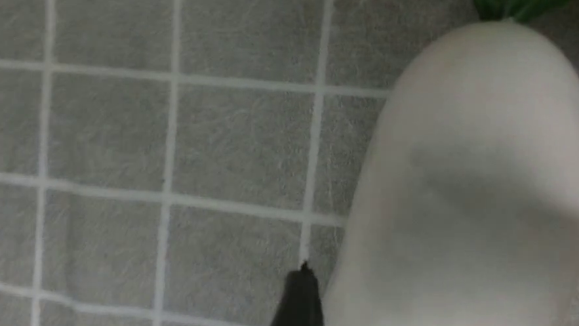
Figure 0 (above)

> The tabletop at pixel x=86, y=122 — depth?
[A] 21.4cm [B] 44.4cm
A
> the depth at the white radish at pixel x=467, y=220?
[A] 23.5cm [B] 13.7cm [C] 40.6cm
B
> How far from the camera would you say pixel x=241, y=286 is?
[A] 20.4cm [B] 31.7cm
A
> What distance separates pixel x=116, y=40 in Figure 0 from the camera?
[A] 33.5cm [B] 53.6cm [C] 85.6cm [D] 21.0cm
D
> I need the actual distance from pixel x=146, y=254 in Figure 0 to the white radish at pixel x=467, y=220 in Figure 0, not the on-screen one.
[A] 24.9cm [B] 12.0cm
B
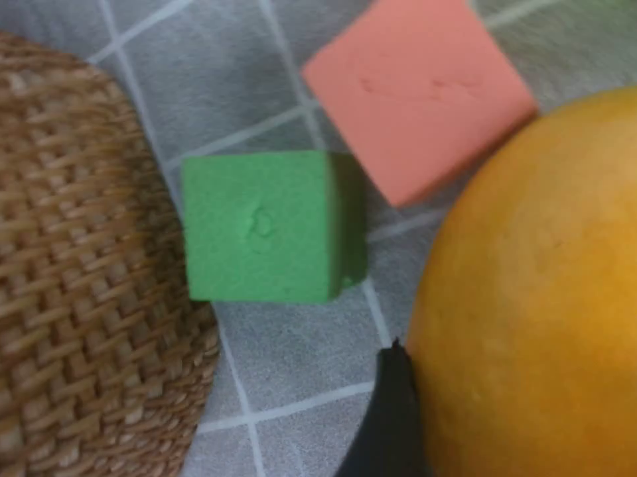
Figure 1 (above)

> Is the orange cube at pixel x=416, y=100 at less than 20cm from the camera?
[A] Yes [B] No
A
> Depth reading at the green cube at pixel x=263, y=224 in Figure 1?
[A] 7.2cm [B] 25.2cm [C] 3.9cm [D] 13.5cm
D
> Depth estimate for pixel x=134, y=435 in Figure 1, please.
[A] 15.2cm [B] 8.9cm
A
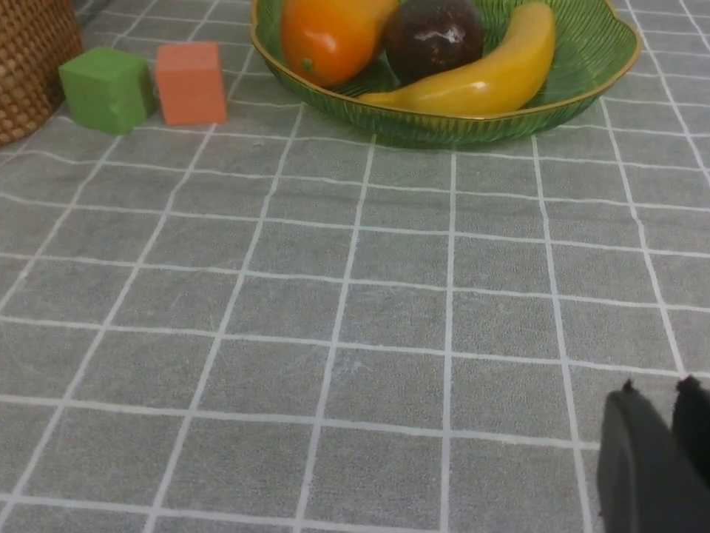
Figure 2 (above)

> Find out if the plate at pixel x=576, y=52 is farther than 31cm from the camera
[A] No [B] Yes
B
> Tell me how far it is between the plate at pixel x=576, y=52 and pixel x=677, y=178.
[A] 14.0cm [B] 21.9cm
A
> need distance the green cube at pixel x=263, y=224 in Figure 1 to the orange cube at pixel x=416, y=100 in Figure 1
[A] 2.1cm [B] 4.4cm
B
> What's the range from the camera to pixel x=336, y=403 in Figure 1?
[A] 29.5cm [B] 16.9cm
B
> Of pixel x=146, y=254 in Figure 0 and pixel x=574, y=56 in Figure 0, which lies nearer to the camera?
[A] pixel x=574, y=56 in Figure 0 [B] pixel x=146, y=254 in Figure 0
A
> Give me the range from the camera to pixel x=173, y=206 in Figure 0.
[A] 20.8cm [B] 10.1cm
A
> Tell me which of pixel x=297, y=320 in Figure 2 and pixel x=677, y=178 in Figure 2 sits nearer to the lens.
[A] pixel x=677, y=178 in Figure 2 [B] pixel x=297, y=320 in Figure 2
B
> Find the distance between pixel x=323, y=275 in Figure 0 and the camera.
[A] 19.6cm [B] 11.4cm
A
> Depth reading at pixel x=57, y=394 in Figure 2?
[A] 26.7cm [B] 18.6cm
A
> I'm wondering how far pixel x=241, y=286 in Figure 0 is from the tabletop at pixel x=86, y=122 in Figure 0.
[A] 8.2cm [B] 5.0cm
A
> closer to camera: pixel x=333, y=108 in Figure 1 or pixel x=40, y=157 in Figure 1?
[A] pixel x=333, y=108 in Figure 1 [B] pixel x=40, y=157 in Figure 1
A
